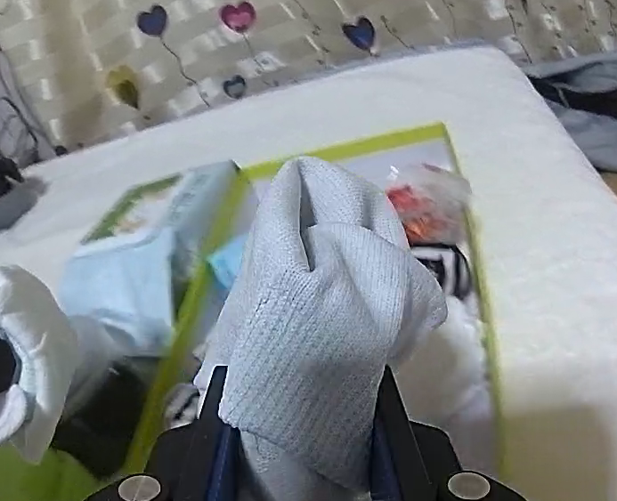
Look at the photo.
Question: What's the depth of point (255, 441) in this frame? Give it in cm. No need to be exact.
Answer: Somewhere near 10 centimetres.

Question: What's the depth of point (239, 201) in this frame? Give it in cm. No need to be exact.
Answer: Somewhere near 38 centimetres.

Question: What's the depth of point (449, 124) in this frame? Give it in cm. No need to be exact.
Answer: Somewhere near 43 centimetres.

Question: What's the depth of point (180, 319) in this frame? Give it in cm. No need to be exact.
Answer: Somewhere near 28 centimetres.

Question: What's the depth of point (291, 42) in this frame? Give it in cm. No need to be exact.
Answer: Somewhere near 78 centimetres.

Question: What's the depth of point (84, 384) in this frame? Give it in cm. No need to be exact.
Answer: Somewhere near 23 centimetres.

